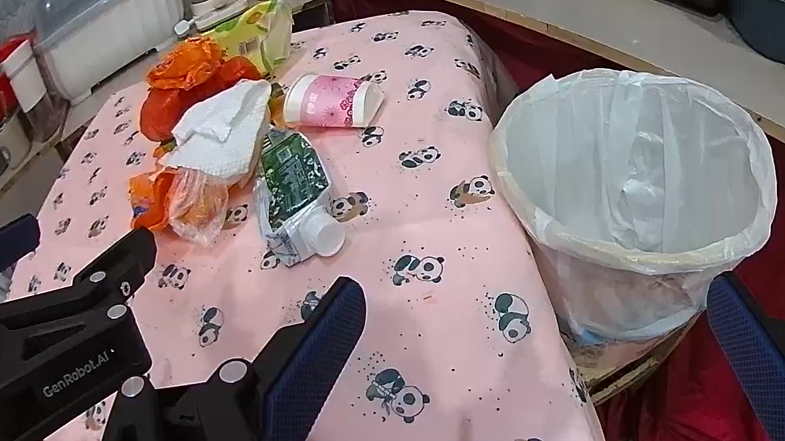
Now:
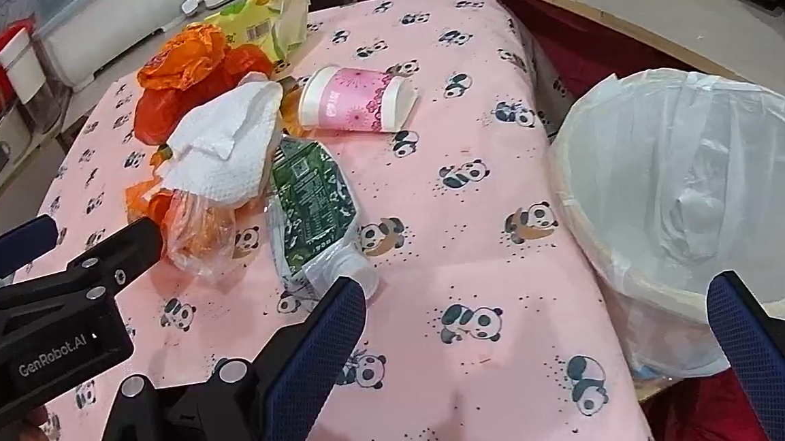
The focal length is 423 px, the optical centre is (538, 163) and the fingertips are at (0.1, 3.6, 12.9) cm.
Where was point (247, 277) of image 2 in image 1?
[235, 243]
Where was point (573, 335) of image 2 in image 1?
[501, 277]
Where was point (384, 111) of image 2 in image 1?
[355, 109]
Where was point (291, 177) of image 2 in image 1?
[276, 162]
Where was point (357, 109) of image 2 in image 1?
[332, 107]
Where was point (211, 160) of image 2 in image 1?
[210, 142]
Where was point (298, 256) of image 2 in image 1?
[280, 220]
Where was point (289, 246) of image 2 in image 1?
[273, 214]
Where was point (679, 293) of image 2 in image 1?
[595, 242]
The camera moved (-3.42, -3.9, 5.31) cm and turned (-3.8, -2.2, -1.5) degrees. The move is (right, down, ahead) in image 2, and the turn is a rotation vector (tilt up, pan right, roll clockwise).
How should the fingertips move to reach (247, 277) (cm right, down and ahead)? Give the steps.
Match in image 1: (235, 243)
Lens distortion: too large to triangulate
Depth by eye ≈ 23.5 cm
Right of the camera ≈ -20.3 cm
Down from the camera ≈ 7.9 cm
Offset = (right, down, depth) - fingertips = (-20.3, 7.9, 23.5) - (0.1, 3.6, 12.9) = (-20.4, 4.3, 10.6) cm
If I closed now, would that point be between the fingertips? no
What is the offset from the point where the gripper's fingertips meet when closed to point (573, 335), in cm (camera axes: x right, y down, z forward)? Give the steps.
Match in image 1: (501, 277)
Lens distortion: too large to triangulate
Depth by eye ≈ 22.0 cm
Right of the camera ≈ 1.9 cm
Down from the camera ≈ 9.5 cm
Offset = (right, down, depth) - fingertips = (1.9, 9.5, 22.0) - (0.1, 3.6, 12.9) = (1.8, 5.9, 9.1) cm
If I closed now, would that point be between the fingertips? no
